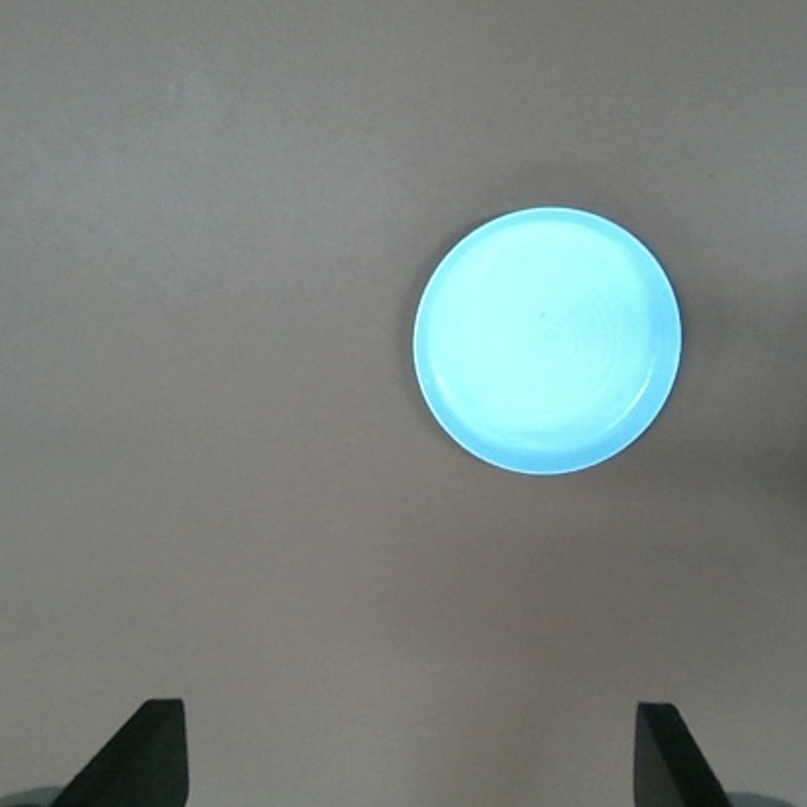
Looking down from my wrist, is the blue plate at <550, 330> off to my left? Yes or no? No.
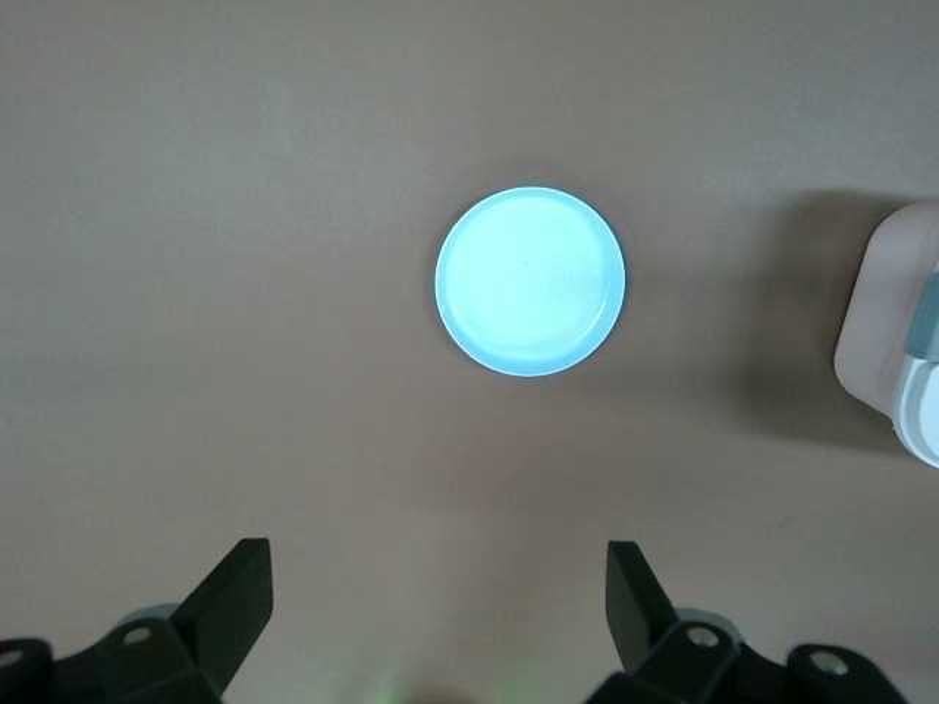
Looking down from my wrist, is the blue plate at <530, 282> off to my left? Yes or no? No.
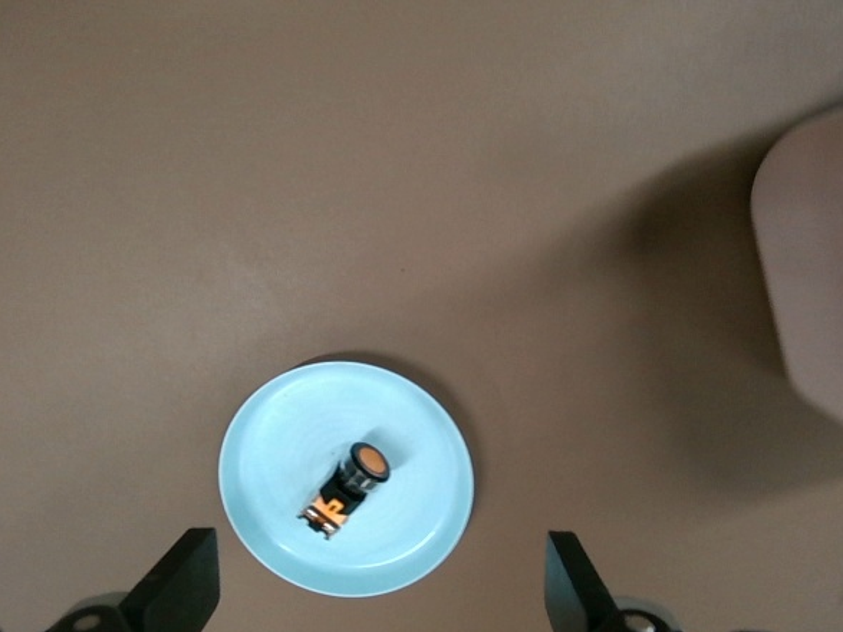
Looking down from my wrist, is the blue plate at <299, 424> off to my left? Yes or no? Yes.
